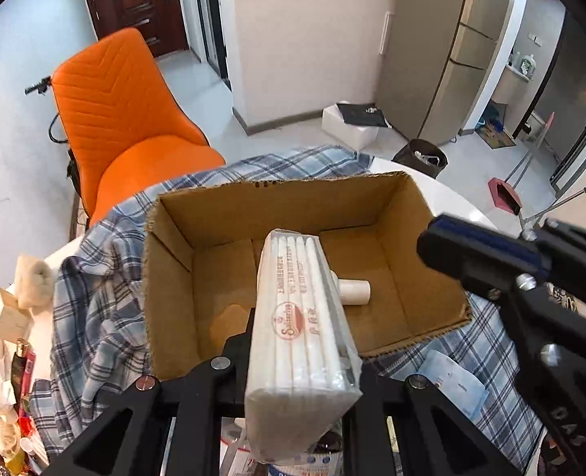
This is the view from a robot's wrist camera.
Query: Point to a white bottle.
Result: (352, 291)
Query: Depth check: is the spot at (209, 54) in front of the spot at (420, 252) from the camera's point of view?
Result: No
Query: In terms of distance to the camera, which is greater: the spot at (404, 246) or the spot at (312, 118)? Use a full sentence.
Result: As for the spot at (404, 246) and the spot at (312, 118), the farther away is the spot at (312, 118).
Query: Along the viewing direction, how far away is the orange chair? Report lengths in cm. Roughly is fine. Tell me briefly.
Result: The orange chair appears at a camera distance of 65cm.
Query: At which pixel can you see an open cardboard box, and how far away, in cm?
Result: (168, 285), 16cm
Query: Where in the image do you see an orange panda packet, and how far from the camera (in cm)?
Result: This image doesn't seem to have an orange panda packet in it.
